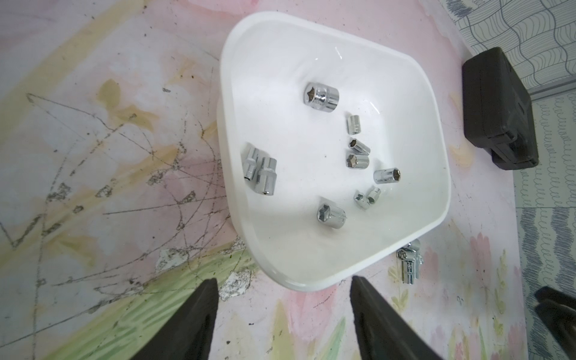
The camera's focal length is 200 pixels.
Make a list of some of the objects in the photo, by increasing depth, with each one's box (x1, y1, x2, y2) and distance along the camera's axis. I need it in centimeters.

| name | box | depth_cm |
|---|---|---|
| silver metal socket | [243, 146, 259, 181] | 17.4 |
| silver metal socket | [255, 157, 277, 196] | 17.9 |
| white plastic tray | [218, 12, 451, 291] | 20.1 |
| silver metal socket | [317, 203, 346, 229] | 20.1 |
| silver metal socket | [303, 82, 339, 112] | 20.3 |
| silver metal socket | [354, 190, 370, 210] | 23.2 |
| silver metal socket | [346, 154, 369, 169] | 23.2 |
| silver metal socket | [349, 138, 370, 155] | 23.6 |
| silver metal socket | [347, 115, 361, 135] | 24.1 |
| silver metal socket | [366, 186, 381, 205] | 24.2 |
| silver metal socket | [373, 168, 400, 184] | 24.5 |
| black plastic case | [462, 48, 538, 170] | 37.6 |

